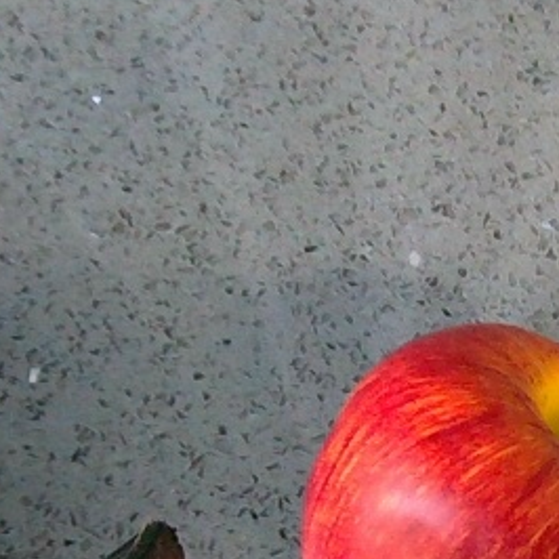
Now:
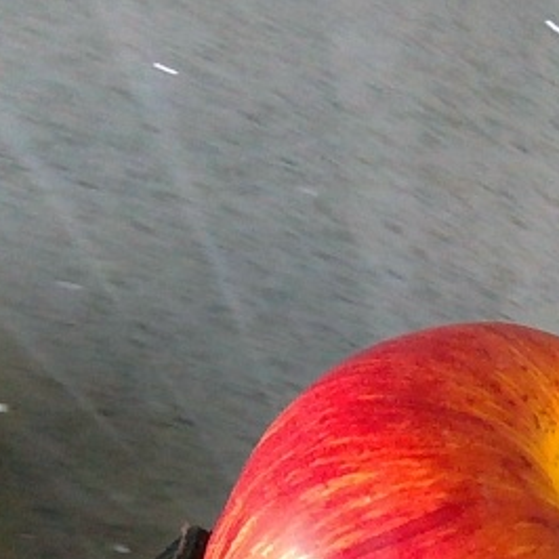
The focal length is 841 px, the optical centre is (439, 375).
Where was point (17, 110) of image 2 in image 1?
out of view
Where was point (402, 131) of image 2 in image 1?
out of view
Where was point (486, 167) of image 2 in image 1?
out of view
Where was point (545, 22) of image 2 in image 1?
out of view
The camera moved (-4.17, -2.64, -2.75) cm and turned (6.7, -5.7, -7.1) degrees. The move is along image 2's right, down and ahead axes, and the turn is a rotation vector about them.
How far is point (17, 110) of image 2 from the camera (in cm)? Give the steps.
Same point in image 1: out of view, so can't triangulate
Depth by eye ≈ 28.6 cm
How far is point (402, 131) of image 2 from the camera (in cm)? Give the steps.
Same point in image 1: out of view, so can't triangulate
Depth by eye ≈ 28.8 cm
